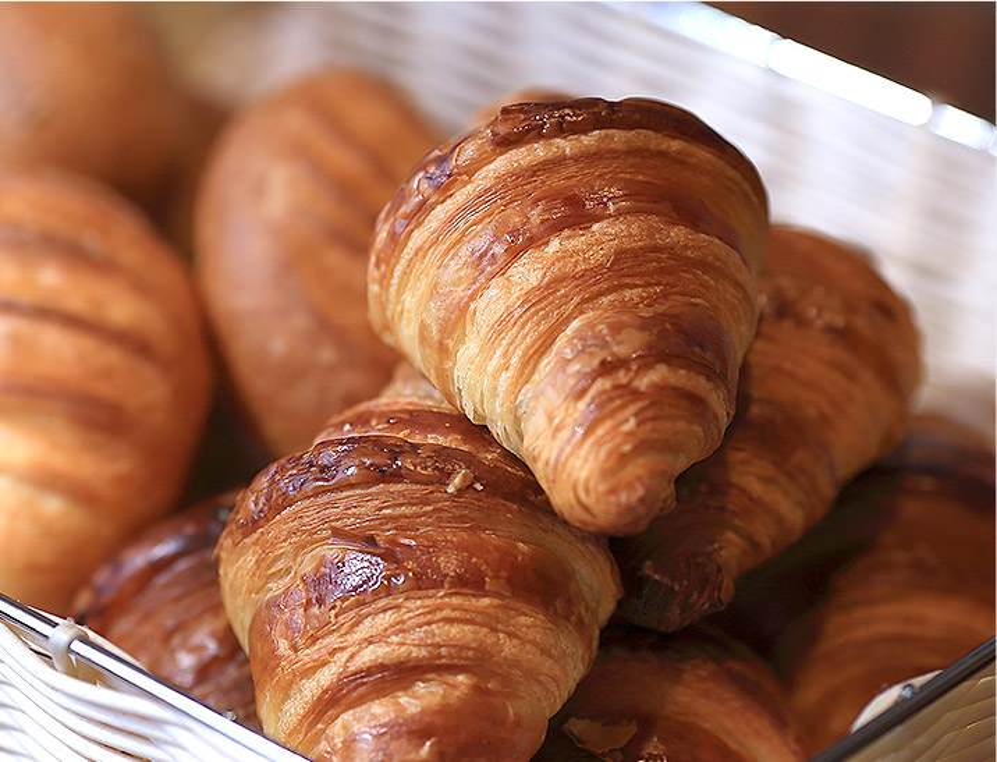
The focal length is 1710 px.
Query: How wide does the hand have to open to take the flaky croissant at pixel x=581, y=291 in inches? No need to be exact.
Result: 3
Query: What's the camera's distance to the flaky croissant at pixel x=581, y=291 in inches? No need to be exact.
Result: 12
